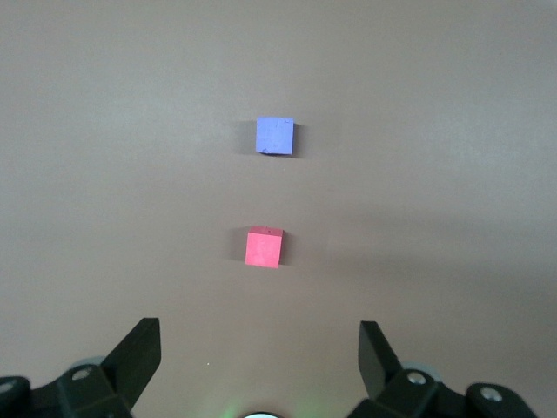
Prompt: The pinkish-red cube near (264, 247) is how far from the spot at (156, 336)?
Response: 450 mm

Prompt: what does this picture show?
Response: a pink cube and a blue cube sit on a plain greyish surface, with two black gripper fingers at the bottom of the view.

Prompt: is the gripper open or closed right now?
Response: the gripper is open.

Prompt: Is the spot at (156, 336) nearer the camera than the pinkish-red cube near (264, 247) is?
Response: yes

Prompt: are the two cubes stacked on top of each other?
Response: no, they're apart

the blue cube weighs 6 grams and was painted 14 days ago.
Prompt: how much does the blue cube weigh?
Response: 6 grams

